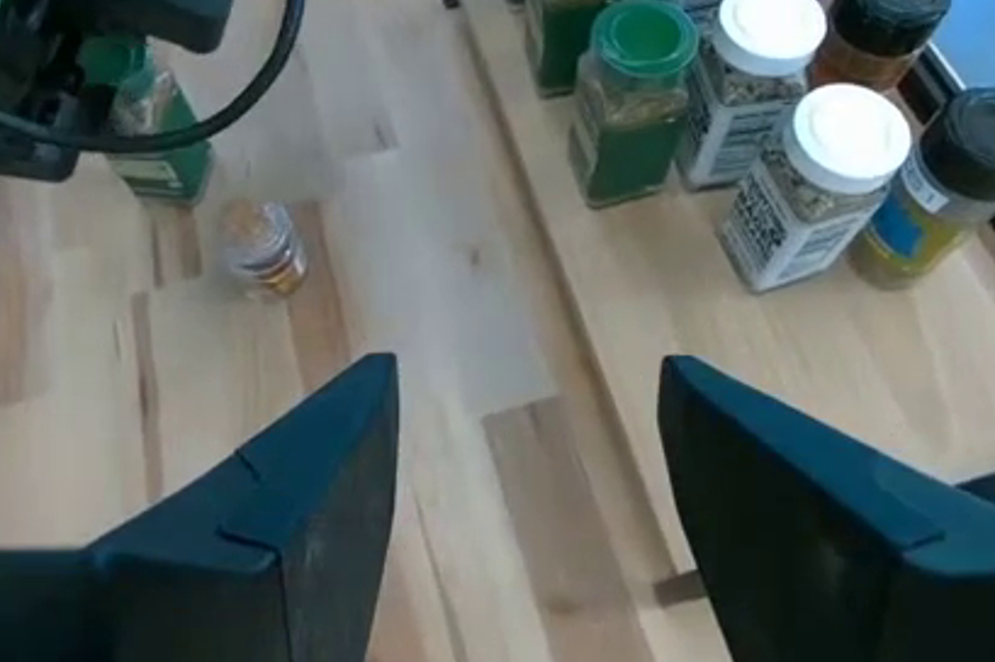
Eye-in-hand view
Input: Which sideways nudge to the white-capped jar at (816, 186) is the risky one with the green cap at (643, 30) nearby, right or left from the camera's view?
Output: left
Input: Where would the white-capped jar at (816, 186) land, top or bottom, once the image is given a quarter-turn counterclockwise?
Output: top
